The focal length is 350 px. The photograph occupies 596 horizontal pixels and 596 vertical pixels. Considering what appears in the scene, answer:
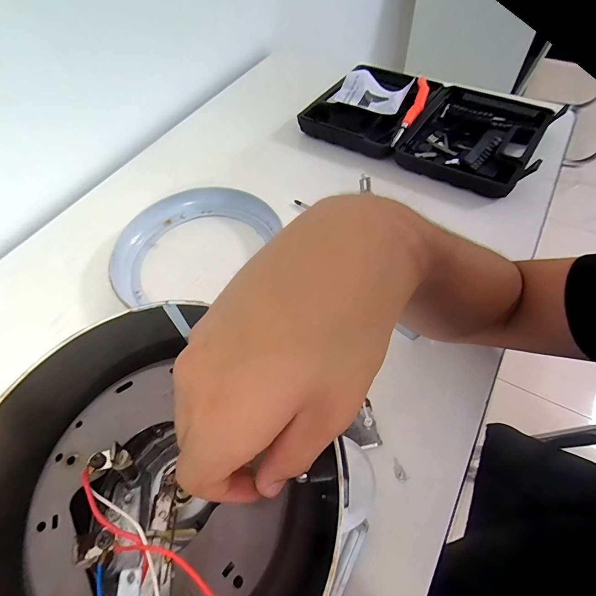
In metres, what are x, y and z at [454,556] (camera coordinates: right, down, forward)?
(0.214, 0.355, 0.481)

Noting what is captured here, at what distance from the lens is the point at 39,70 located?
0.79 m

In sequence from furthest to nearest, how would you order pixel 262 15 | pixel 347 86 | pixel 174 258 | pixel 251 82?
1. pixel 262 15
2. pixel 251 82
3. pixel 347 86
4. pixel 174 258

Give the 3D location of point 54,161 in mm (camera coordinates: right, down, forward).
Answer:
(-634, -355, 916)

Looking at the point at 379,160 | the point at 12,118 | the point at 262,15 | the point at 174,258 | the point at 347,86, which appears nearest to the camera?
the point at 174,258

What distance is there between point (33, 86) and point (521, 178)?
3.346 ft

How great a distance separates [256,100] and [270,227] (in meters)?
0.29

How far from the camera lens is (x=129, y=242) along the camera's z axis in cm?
43.1

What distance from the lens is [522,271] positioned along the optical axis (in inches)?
11.53

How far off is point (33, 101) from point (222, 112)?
561 mm

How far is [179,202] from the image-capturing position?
1.565 feet

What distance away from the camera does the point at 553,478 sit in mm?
497

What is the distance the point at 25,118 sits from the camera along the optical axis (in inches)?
33.15

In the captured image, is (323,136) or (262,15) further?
(262,15)

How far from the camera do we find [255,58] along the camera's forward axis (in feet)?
2.48

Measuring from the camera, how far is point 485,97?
20.42 inches

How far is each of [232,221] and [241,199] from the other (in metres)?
0.03

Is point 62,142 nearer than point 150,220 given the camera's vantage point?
No

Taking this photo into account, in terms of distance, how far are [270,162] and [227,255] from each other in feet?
0.65

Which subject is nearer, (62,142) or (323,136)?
(323,136)

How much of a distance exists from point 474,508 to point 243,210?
0.53 meters

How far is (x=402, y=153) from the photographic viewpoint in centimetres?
49.2

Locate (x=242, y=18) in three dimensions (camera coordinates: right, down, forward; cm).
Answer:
(-11.1, -56.1, 70.5)
